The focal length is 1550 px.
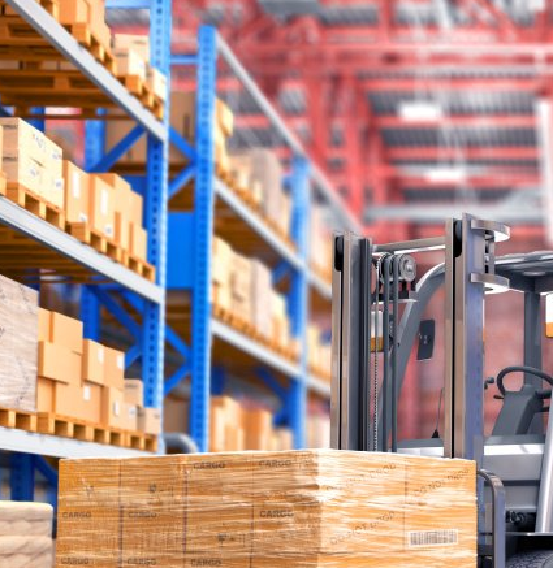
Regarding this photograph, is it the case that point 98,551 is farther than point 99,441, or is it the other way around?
point 99,441

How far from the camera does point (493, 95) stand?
25.7m

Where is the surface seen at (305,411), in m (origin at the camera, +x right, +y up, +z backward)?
(0.34, -1.50, -18.28)

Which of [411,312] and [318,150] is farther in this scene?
[318,150]

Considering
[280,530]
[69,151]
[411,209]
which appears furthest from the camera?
[411,209]

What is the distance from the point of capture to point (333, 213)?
2355cm

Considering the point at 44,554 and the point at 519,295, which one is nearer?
the point at 519,295

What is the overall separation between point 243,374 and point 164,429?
17.2 feet

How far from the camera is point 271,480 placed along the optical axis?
4.97 meters

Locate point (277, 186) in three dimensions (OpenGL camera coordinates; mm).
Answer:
(16, 1072, -17014)

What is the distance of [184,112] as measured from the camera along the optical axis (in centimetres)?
1375

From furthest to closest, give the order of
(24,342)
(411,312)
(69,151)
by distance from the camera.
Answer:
(69,151) > (24,342) > (411,312)

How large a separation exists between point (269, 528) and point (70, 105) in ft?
21.9

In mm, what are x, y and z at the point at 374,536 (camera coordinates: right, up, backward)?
(320, -826, -5078)

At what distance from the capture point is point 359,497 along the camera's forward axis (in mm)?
5039

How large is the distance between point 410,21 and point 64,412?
1413cm

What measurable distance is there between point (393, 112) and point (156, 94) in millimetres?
16153

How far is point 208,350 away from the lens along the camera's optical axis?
44.5ft

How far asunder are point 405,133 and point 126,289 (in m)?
17.7

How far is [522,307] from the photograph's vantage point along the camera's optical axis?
760cm

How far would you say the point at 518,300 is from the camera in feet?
25.6

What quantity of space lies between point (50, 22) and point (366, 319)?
3.71 m

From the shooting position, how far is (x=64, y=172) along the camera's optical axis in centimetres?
1000
